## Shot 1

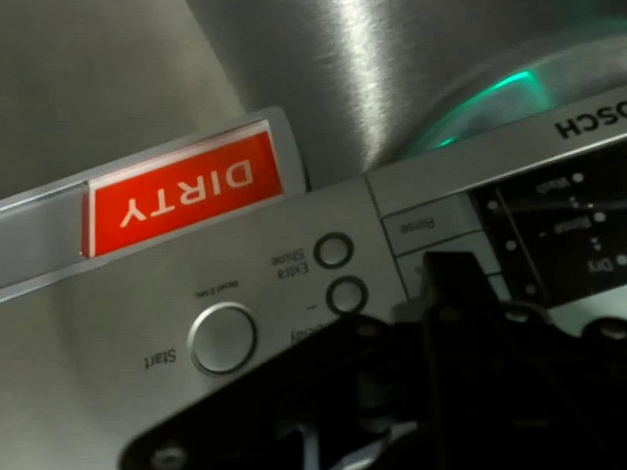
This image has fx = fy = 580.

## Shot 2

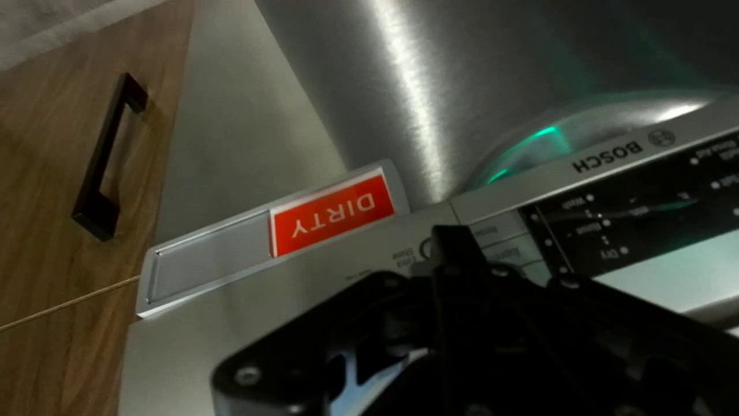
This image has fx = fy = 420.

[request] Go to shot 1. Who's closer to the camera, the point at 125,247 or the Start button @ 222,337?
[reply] Start button @ 222,337
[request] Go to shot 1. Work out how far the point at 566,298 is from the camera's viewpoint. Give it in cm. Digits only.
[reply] 16.8
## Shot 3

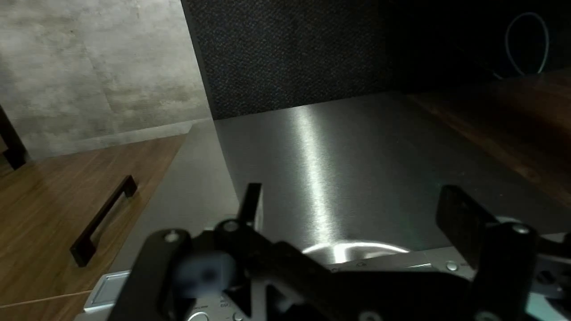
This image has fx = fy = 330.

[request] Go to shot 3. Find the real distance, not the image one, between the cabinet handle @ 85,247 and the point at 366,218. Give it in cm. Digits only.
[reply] 40.5
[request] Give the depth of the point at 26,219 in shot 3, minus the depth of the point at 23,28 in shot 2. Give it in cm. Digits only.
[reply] -13.8
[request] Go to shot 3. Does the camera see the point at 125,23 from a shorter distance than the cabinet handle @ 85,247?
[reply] No.
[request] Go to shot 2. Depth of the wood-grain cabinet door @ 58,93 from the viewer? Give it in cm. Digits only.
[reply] 58.7
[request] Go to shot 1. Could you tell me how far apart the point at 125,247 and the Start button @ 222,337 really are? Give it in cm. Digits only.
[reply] 6.2
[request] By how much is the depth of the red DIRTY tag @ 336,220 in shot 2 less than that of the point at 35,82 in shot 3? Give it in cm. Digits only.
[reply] 68.0
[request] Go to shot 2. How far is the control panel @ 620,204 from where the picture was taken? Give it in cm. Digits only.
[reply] 20.4
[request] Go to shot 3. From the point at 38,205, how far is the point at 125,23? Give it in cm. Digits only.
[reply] 51.7
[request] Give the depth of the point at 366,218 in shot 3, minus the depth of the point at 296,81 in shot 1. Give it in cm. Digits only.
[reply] 17.8
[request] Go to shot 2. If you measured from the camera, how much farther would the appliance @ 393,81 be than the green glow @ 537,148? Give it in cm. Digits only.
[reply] 8.5
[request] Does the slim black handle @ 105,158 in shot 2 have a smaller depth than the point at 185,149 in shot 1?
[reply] No.
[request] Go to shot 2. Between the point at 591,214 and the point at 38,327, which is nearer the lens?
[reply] point at 591,214
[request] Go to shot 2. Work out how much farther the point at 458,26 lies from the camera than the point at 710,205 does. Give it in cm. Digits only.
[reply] 16.8
